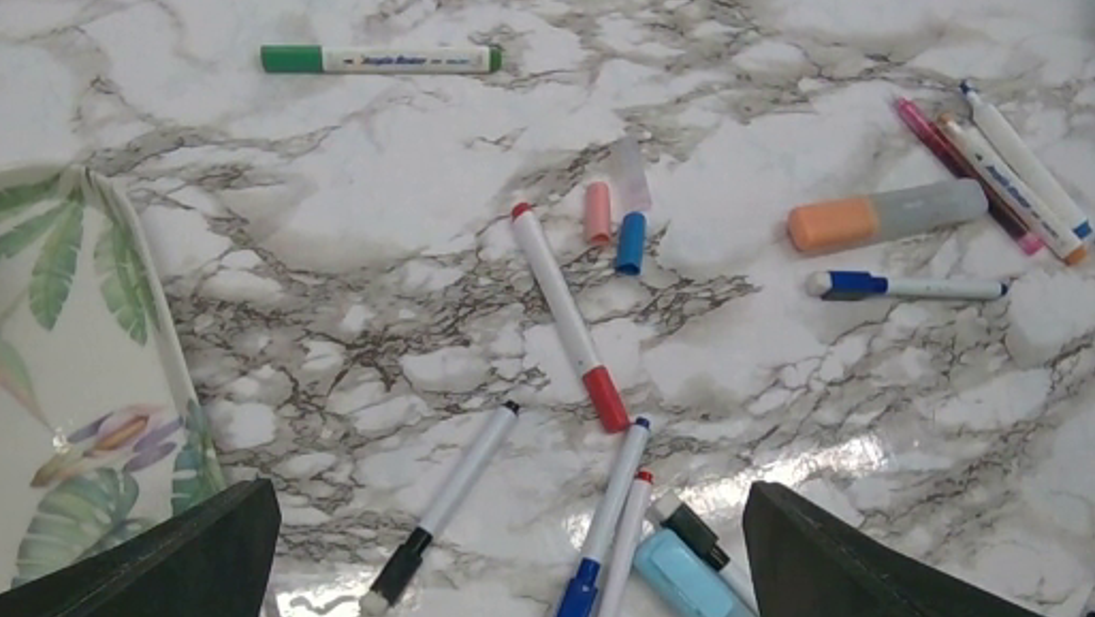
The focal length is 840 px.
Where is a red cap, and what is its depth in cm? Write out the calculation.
Location: (598, 385)
Edge pixels: (592, 369), (620, 432)
Size in pixels = √((620 − 592)² + (432 − 369)²) = 69 px
Physical size ≈ 3.2 cm
Distance from the camera = focal length × physical size ÷ size in pixels = 840 × 3.2 ÷ 69 = 39.0 cm
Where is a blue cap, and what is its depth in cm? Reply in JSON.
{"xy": [632, 227], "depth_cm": 41.9}
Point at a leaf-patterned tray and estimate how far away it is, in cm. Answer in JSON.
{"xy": [35, 434], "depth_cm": 35.1}
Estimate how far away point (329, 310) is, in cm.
39.3
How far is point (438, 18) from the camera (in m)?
0.45
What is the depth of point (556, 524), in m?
0.38
